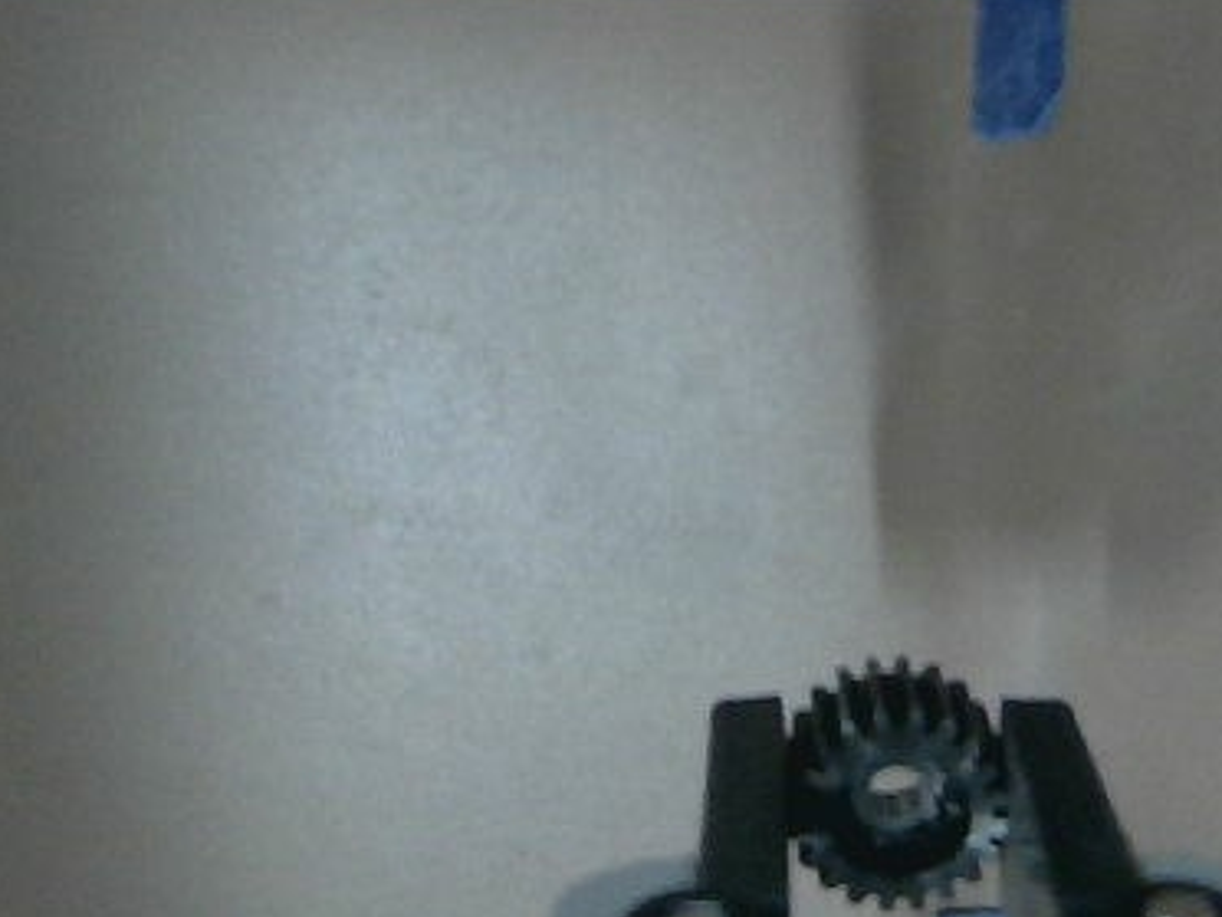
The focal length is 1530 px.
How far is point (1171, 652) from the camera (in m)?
0.186
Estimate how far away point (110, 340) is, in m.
0.189
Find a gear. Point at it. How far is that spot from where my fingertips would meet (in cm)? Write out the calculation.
Where the fingertips would meet: at (891, 797), depth ≈ 16.0 cm
Gear: at (891, 754), depth ≈ 15.3 cm
Forward = object depth - fingertip depth = 15.3 - 16.0 = -0.7 cm
Right of the fingertips ≈ 0.0 cm
Down from the fingertips ≈ -0.7 cm
Total distance = √(forward² + right² + down²) = √((-0.7)² + 0.0² + (-0.7)²) = 1.0 cm
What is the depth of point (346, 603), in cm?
19.5
